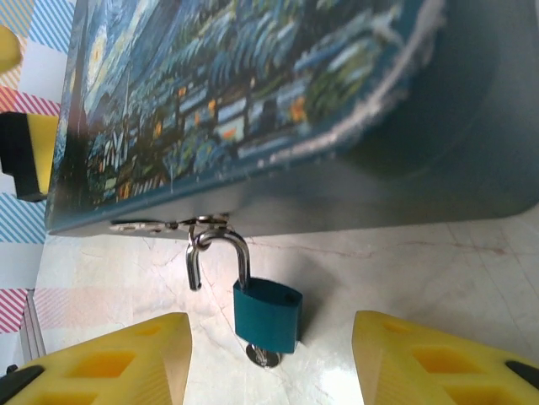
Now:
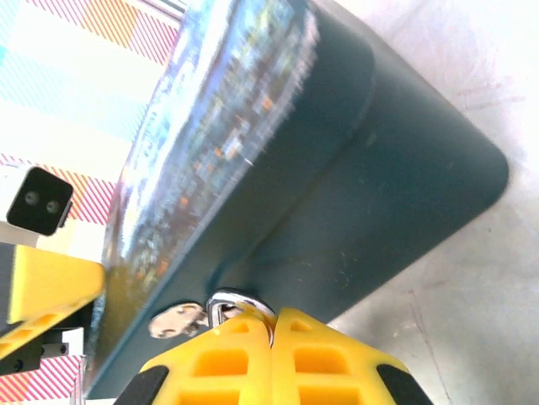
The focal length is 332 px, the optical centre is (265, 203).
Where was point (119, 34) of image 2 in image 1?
out of view
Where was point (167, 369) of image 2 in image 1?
on the gripper
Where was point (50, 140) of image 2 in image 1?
out of view
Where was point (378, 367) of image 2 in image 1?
on the gripper
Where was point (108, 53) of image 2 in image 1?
out of view
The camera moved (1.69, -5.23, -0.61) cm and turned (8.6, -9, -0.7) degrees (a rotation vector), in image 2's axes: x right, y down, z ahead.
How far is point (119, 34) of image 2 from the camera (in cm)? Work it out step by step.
Match in image 1: out of view, so can't triangulate
Depth by eye ≈ 65.1 cm
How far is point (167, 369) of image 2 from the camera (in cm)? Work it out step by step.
Match in image 1: it moves with the camera, so can't triangulate
Depth by eye ≈ 6.3 cm
